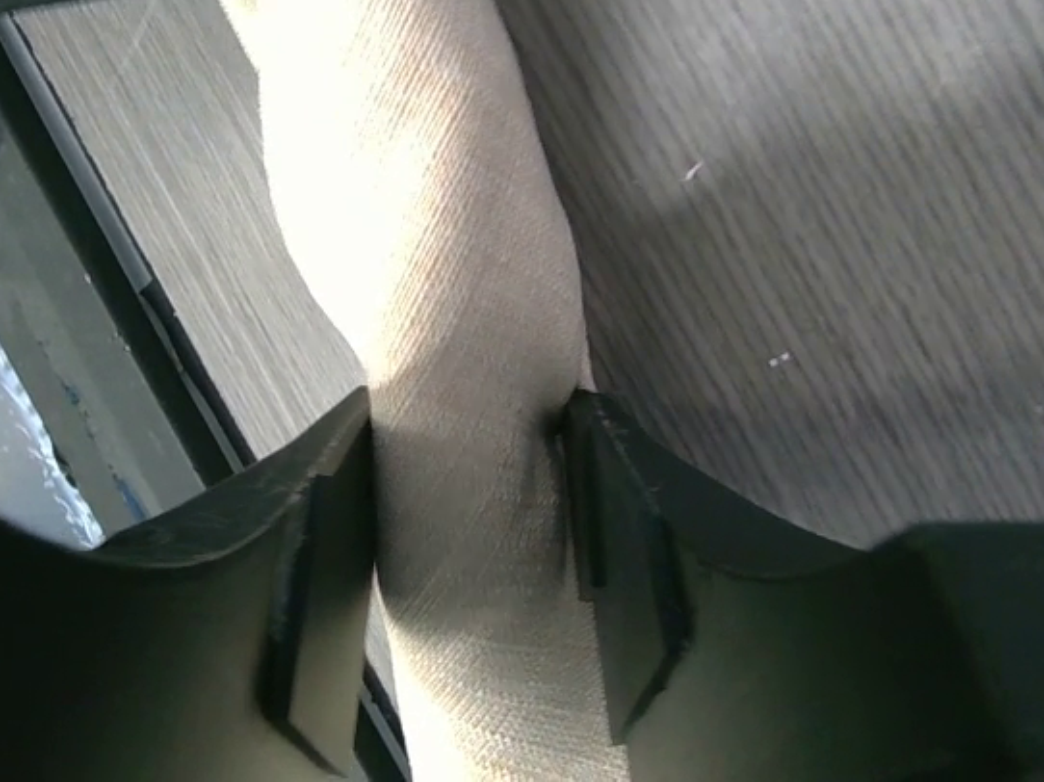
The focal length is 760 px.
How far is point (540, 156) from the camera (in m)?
0.124
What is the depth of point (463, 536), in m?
0.122
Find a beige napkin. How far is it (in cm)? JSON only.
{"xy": [422, 218], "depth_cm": 11.4}
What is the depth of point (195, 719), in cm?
6.4
